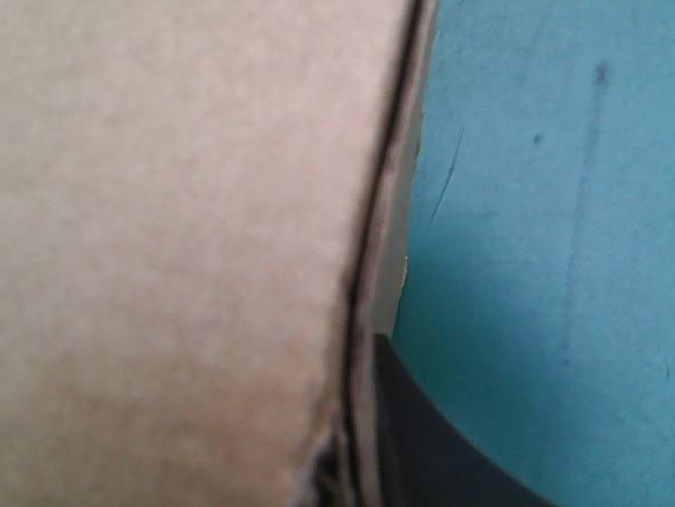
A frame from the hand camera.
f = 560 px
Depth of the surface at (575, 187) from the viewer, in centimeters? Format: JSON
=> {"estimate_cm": 22.9}
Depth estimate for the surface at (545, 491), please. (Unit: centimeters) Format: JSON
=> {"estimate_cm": 22.1}
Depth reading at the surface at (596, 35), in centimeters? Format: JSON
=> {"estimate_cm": 23.3}
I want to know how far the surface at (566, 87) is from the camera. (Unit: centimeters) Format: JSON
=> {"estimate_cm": 23.4}
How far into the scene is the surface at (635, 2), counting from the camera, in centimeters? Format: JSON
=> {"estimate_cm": 23.1}
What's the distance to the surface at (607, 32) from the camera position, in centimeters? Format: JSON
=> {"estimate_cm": 23.2}
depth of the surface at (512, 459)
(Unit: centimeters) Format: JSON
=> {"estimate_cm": 22.5}
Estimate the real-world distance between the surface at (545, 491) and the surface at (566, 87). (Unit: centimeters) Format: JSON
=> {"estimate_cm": 16.2}
